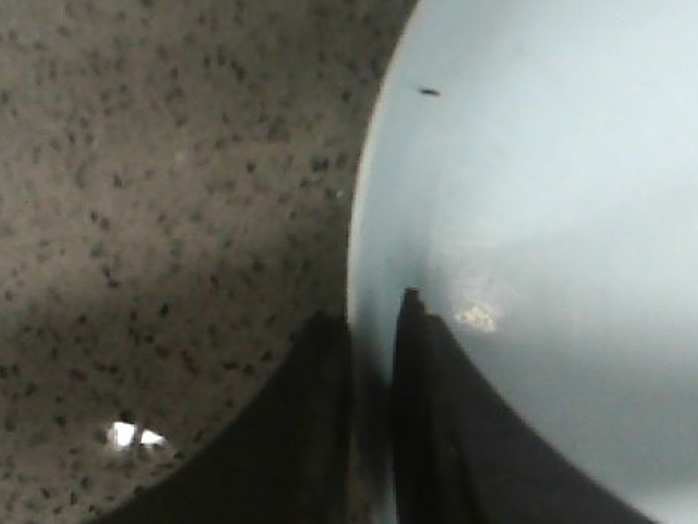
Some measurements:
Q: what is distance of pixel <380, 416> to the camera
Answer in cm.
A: 12.4
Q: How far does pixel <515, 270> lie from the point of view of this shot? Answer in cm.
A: 13.3
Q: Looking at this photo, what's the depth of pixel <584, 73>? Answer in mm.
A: 128
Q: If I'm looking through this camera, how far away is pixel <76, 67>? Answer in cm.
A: 12.8
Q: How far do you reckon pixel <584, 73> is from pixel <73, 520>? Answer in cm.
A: 12.0
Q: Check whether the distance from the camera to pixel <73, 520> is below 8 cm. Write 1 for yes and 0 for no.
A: 0
